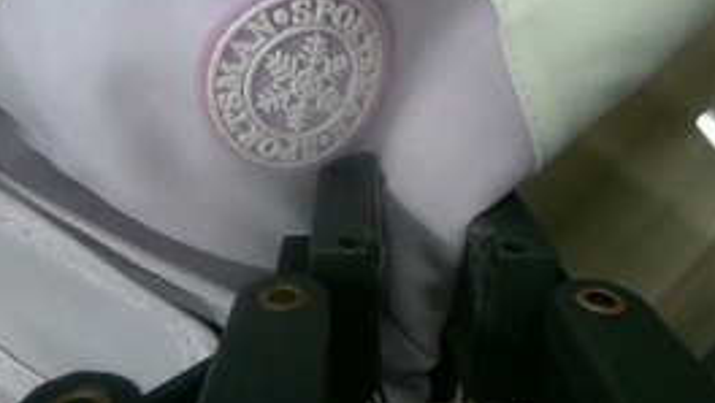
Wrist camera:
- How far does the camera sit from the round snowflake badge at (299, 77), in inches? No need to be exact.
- Roughly 3 inches.
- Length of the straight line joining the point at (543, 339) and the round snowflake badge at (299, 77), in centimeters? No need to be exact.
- Estimated: 5 centimeters.
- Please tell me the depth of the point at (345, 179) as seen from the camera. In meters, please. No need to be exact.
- Looks like 0.09 meters.
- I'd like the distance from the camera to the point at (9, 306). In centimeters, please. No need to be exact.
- The depth is 9 centimeters.
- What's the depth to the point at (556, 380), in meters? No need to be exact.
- Somewhere near 0.08 meters.
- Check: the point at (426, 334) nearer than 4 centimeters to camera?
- no
